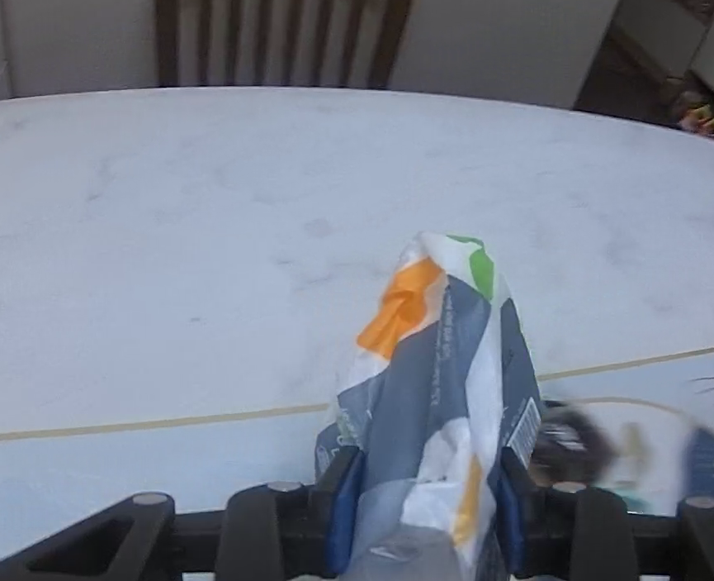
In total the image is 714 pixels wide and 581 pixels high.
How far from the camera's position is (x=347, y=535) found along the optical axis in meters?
0.110

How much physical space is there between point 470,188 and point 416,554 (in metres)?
0.377

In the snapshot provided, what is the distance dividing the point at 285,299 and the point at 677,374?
258 millimetres

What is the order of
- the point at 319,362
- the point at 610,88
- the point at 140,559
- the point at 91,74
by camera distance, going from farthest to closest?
the point at 610,88, the point at 91,74, the point at 319,362, the point at 140,559

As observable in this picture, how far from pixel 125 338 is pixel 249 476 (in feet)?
0.350

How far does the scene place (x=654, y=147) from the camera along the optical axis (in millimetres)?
568

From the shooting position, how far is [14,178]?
39.2 centimetres

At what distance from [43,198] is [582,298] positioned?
37.7 centimetres

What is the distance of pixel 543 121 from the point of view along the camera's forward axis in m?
0.550

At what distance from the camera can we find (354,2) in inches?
39.89

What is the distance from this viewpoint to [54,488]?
259 mm

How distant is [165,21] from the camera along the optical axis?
2.997ft

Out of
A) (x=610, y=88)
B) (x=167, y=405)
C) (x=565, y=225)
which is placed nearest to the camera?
(x=167, y=405)

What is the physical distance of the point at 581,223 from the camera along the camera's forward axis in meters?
0.455

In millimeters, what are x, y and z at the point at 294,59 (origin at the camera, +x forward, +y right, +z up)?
(1075, -122, 421)

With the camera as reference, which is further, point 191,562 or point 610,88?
point 610,88

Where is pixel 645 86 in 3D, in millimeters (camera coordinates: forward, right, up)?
(2520, 1305, 965)

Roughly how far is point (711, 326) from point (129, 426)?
0.397 metres

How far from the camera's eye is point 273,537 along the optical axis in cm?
8.5

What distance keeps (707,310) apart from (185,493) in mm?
385

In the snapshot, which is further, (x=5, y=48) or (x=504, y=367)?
(x=5, y=48)

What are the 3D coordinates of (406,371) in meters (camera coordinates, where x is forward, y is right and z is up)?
(0.134, 0.011, -0.018)

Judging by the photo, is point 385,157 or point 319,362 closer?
point 319,362
